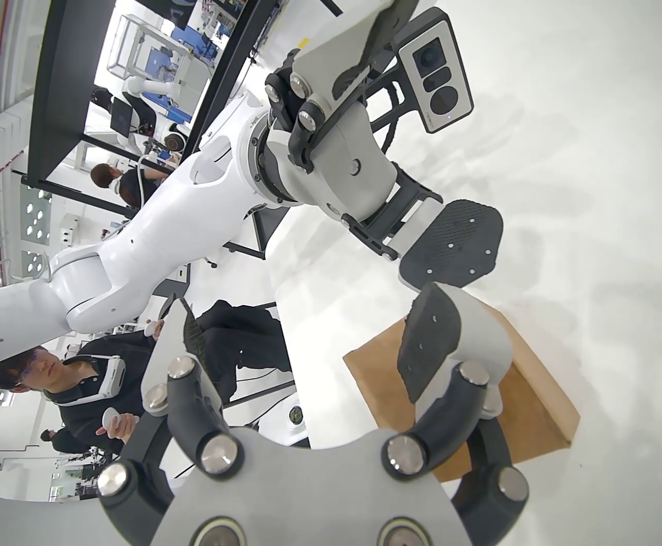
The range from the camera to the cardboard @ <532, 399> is 11.3cm.
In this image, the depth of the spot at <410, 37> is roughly 14.1cm.
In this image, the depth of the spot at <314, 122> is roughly 9.5cm.
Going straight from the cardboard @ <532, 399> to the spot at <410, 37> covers 21.1cm.
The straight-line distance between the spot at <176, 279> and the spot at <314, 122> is 282.3cm.
